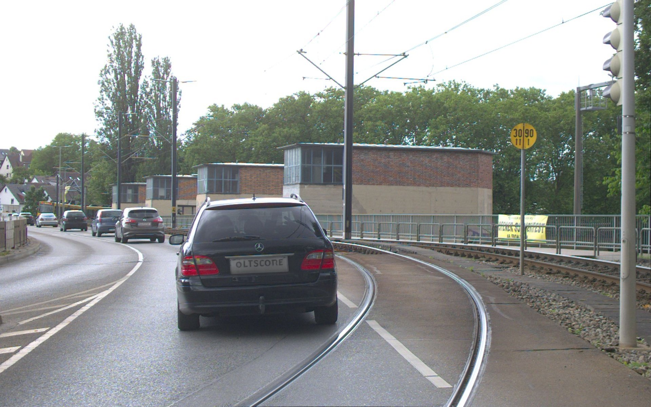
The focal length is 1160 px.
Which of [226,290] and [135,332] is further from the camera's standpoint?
[135,332]

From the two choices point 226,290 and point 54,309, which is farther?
point 54,309

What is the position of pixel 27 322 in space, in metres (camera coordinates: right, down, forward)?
(-4.19, 1.74, 16.50)

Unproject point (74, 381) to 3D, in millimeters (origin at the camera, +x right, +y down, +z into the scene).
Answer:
(-2177, 1577, 10146)

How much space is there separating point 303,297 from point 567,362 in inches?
100

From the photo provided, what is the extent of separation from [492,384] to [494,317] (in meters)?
5.06

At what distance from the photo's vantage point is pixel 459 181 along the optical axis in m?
74.0

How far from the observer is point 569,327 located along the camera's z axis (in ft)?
45.7

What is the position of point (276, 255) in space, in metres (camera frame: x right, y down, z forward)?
(-0.45, 0.54, 11.18)

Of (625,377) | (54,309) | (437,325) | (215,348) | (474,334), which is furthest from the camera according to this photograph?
(54,309)

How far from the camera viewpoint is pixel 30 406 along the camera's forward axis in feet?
29.2

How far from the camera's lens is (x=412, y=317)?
14.8m

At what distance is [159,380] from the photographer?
32.9 ft

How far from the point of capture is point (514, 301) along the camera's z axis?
1676cm

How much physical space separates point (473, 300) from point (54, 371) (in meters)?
7.67

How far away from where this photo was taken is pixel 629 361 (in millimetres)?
10989

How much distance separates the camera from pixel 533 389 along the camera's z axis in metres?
9.10

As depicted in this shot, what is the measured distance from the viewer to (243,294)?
11.1 metres

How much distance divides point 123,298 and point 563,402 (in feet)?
43.3

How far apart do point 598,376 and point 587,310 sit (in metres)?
6.87

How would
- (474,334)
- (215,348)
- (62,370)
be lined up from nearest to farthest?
(62,370) → (215,348) → (474,334)

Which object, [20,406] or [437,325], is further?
[437,325]

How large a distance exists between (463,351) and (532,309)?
4386mm
